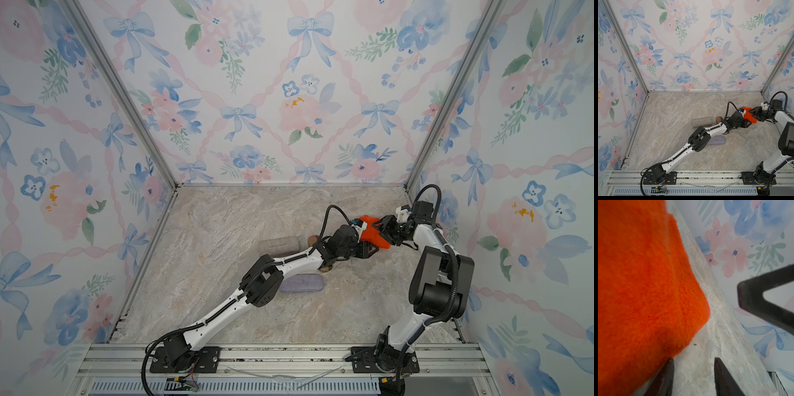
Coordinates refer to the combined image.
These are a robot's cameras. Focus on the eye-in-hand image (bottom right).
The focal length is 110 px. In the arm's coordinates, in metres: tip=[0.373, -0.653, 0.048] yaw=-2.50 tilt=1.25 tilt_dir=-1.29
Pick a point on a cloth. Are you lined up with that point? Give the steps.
Cloth: pixel (607, 285)
Spot straight below the gripper: (676, 364)
Gap right in the image ≈ -0.078 m
Gap up in the image ≈ 0.031 m
Image right, in the arm's axes = (cos(yaw), sin(yaw)) = (cos(-2.50), sin(-2.50)) = (-0.801, -0.598)
Image up, in the arm's axes = (-sin(yaw), cos(yaw)) = (0.598, -0.801)
Move = gap right × image right + gap up × image up = -0.078 × (-0.801, -0.598) + 0.031 × (0.598, -0.801) = (0.081, 0.022) m
Target = tip + move = (0.373, -0.653) + (0.081, 0.022) = (0.454, -0.631) m
Distance to move = √(0.081² + 0.022²) = 0.084 m
Lined up (within 0.02 m)? 0.084 ≥ 0.02, so no
